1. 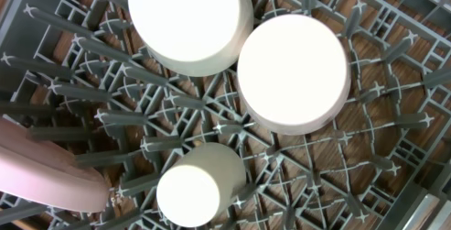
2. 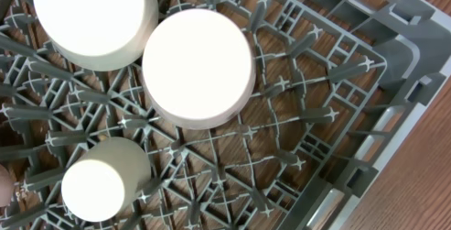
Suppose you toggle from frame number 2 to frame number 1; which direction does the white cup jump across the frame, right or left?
right

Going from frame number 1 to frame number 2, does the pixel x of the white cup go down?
yes

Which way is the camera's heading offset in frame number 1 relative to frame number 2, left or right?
left

